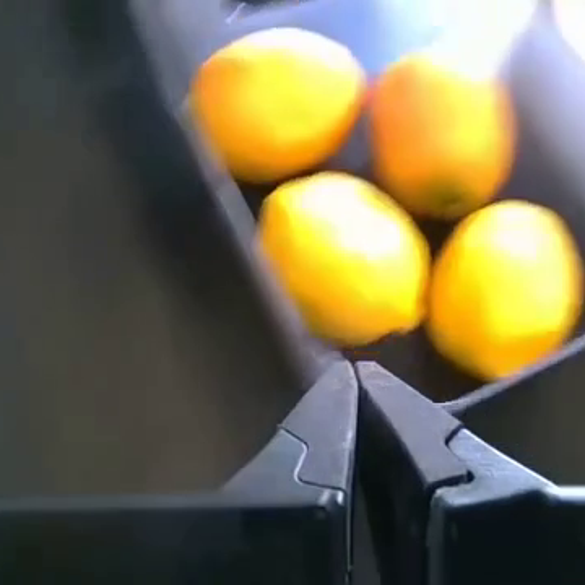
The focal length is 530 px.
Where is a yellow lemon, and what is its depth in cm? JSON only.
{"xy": [278, 86], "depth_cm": 20.0}
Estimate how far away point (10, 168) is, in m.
0.240
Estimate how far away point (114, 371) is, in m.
0.198
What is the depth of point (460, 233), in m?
0.192
